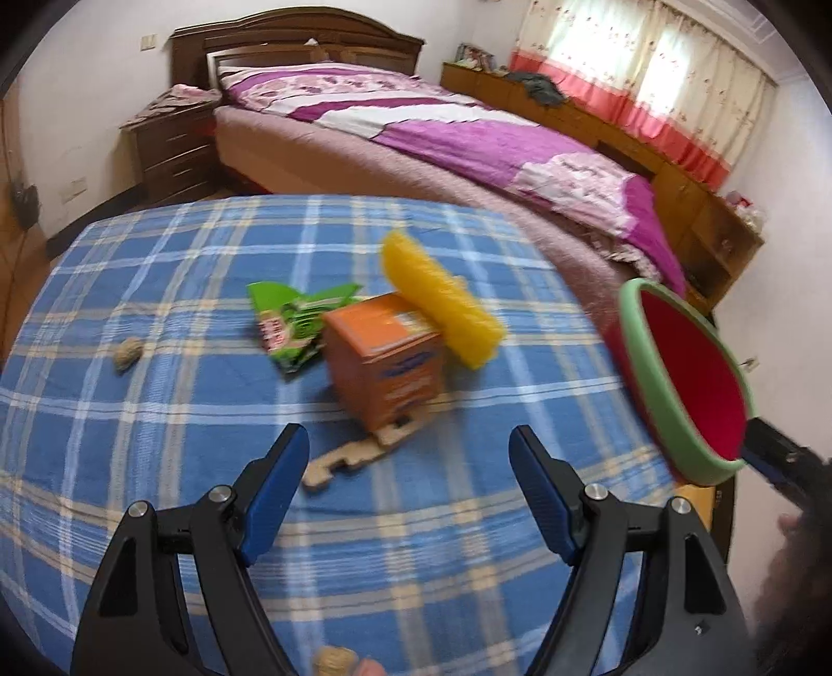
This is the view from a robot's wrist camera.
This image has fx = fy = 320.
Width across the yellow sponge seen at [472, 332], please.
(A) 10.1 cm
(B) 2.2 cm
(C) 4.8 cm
(B)
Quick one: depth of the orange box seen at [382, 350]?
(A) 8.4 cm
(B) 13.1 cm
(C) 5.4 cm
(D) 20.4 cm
(B)
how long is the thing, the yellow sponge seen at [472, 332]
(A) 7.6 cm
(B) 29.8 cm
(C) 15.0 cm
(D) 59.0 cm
(A)
